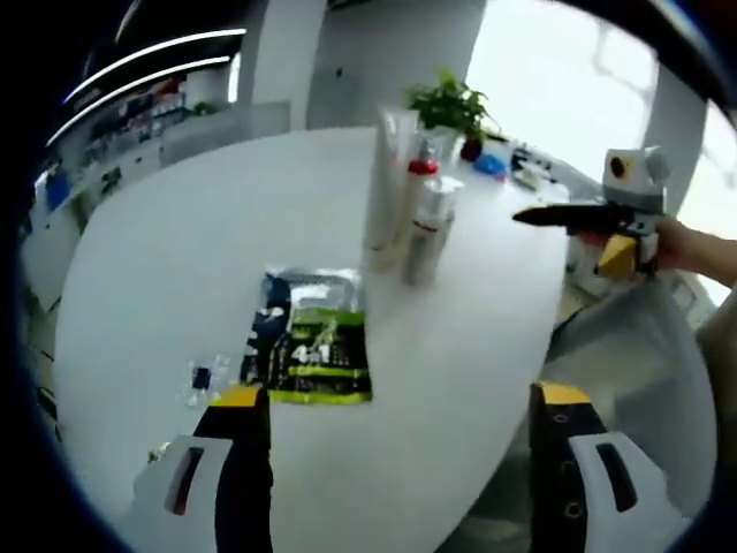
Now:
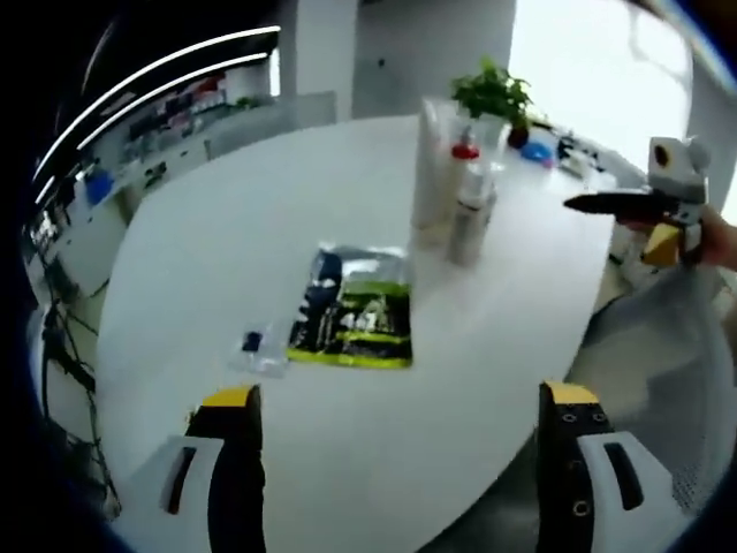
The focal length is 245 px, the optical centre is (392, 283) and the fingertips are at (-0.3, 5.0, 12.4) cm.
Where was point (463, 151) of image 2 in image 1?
[421, 166]
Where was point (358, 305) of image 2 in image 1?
[310, 336]
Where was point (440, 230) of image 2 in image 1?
[395, 252]
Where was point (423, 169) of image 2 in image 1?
[378, 186]
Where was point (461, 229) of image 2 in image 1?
[417, 251]
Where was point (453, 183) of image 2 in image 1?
[409, 201]
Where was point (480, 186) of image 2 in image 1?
[439, 204]
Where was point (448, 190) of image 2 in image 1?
[404, 209]
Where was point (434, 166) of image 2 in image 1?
[390, 182]
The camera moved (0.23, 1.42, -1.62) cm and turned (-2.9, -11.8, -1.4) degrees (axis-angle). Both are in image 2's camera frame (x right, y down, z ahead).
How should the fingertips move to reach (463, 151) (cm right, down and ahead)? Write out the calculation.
In image 1: (421, 166)
Lens distortion: too large to triangulate
Depth: about 24.4 cm
Right of the camera: about 8.2 cm
Down from the camera: about -15.2 cm
Offset = (right, down, depth) - fingertips = (8.2, -15.2, 24.4) - (-0.3, 5.0, 12.4) = (8.5, -20.2, 12.0) cm
Between the fingers? no
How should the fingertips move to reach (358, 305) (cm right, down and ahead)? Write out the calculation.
In image 1: (310, 336)
Lens distortion: too large to triangulate
Depth: about 24.3 cm
Right of the camera = (x - centre x) * depth / focal length = (358 - 392) * 24.3 / 245 = -3.4 cm
Down from the camera = (y - centre y) * depth / focal length = (305 - 283) * 24.3 / 245 = 2.2 cm
Offset = (right, down, depth) - fingertips = (-3.4, 2.2, 24.3) - (-0.3, 5.0, 12.4) = (-3.1, -2.8, 11.9) cm
Between the fingers? no
